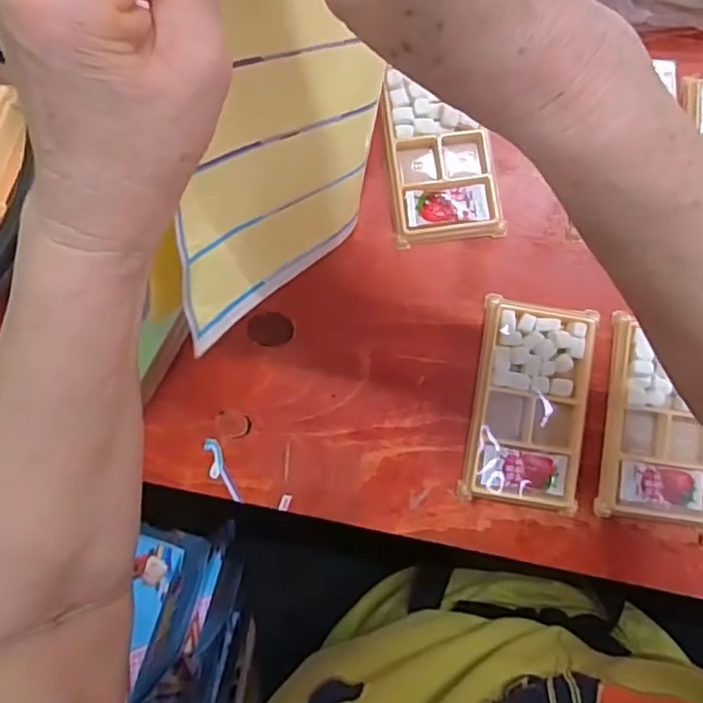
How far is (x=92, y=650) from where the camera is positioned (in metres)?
0.30

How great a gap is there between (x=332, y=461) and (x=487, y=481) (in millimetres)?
106

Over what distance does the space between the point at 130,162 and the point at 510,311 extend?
281 mm

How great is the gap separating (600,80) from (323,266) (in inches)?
10.65

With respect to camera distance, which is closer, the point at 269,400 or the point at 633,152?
the point at 633,152

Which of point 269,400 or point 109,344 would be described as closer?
point 109,344

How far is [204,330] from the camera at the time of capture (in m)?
0.30

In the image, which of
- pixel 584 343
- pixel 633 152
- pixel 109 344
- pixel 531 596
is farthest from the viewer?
pixel 531 596

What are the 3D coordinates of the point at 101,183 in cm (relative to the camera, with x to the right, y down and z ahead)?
(-8.0, -5.6, 19.7)

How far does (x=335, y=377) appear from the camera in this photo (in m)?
0.43

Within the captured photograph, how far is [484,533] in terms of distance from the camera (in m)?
0.42

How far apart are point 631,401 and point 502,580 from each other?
167 millimetres

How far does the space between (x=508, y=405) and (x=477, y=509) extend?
0.244 feet

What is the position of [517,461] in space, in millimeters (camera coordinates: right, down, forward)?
(114, 71, 405)

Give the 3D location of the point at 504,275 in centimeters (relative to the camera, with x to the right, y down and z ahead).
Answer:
(11.2, -5.7, 42.0)

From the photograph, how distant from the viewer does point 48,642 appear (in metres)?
0.29

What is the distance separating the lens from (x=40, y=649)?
0.28 m

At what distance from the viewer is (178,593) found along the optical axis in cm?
60.5

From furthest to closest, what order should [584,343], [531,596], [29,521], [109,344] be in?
[531,596] → [584,343] → [29,521] → [109,344]

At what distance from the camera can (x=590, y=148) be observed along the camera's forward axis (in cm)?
18.2

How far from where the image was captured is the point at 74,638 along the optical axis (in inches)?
11.66

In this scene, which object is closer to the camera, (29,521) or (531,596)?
(29,521)

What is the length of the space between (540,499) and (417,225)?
0.673 feet
